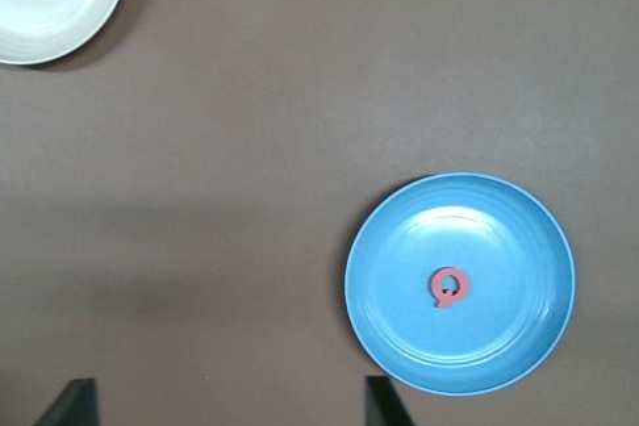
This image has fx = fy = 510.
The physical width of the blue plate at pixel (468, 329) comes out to 7.8 in.
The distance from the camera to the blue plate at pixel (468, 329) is 18.1 in.
